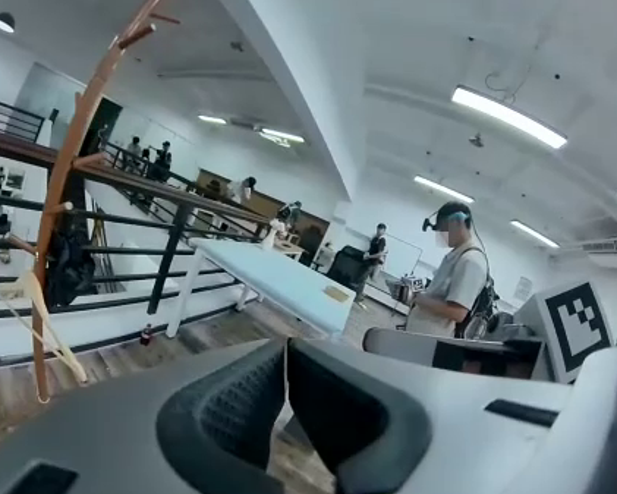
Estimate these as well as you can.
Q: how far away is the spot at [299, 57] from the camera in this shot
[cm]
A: Roughly 145.1 cm
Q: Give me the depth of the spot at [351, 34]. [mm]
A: Roughly 1829 mm
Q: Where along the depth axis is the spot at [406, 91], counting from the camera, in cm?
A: Roughly 269.8 cm
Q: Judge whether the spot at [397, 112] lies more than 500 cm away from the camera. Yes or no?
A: No
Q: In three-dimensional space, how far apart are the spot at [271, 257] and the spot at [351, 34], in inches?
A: Roughly 101.6 in
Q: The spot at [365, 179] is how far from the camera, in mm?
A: Roughly 5378 mm
